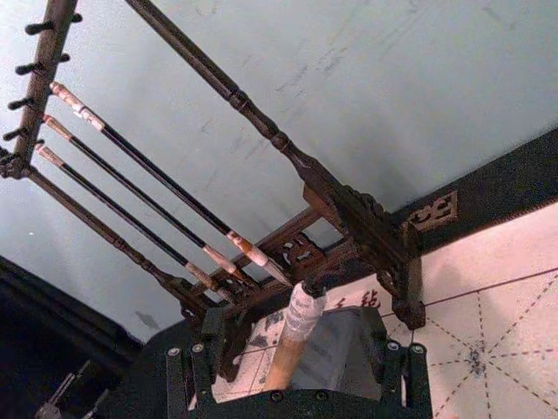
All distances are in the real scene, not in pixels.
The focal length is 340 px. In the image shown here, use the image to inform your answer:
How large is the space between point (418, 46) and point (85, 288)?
895 mm

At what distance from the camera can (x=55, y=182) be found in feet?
1.90

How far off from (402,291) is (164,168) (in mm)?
351

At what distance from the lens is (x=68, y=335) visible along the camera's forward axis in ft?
2.96

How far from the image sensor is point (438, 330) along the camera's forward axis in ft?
0.78

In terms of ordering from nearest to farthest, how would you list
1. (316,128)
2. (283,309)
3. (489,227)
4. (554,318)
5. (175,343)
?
(554,318), (489,227), (316,128), (283,309), (175,343)

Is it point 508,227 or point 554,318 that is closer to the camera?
point 554,318

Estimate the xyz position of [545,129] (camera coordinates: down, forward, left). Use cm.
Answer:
(-6.8, 28.8, -22.7)

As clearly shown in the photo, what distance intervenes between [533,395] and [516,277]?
0.07m

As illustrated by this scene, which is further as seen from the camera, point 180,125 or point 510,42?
point 180,125

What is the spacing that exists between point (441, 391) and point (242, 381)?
24.9 centimetres

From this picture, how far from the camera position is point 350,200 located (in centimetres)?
26.5

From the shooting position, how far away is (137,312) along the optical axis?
853 mm

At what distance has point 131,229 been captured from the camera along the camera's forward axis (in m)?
0.60

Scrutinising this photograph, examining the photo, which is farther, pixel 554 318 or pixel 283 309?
pixel 283 309

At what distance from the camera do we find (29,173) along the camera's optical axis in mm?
369

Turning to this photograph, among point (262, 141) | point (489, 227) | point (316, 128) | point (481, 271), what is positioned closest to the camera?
point (481, 271)

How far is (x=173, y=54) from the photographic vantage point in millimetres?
360

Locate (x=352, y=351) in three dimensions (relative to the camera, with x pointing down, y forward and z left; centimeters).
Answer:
(8.7, 21.1, -4.7)

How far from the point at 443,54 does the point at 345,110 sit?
95 mm

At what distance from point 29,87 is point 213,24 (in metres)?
0.17

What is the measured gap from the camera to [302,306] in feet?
0.46

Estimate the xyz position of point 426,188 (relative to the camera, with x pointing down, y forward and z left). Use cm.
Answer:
(-2.2, 36.4, -15.9)
